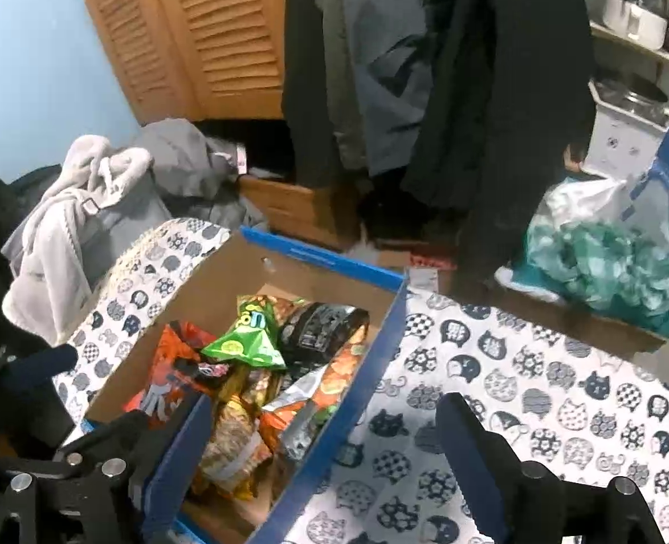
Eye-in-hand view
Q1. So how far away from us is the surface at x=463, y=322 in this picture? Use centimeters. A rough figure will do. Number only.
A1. 40

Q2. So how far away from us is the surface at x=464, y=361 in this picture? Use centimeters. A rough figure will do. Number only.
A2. 37

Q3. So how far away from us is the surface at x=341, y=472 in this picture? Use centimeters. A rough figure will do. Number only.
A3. 32

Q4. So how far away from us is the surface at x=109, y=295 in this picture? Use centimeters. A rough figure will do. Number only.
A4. 53

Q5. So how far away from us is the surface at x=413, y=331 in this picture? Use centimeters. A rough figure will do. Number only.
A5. 42

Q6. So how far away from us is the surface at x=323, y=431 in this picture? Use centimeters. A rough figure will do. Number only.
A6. 25

